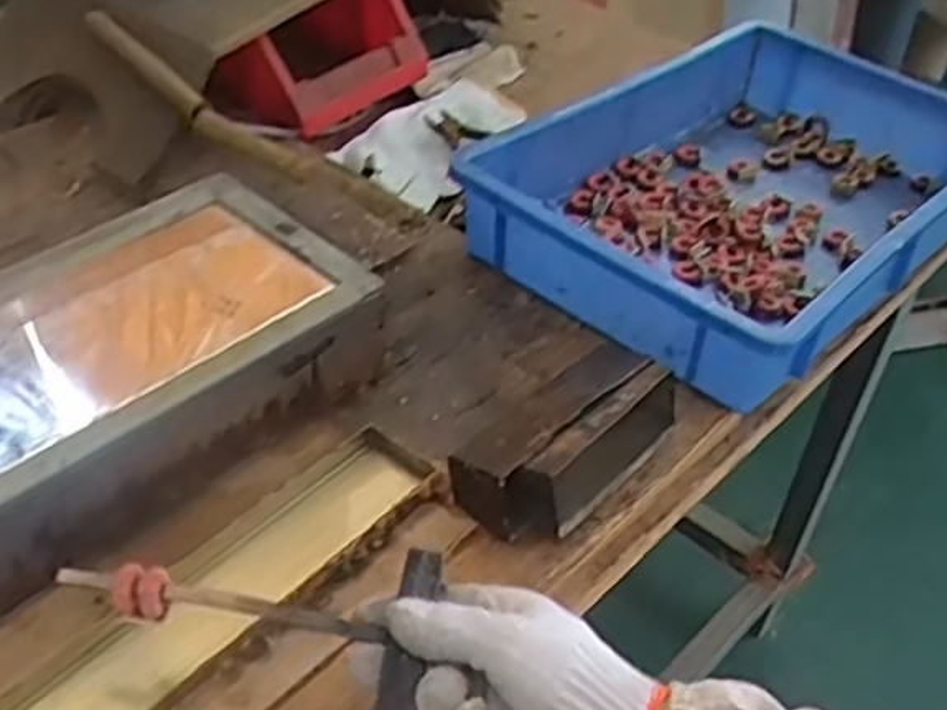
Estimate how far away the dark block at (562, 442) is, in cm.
60.4
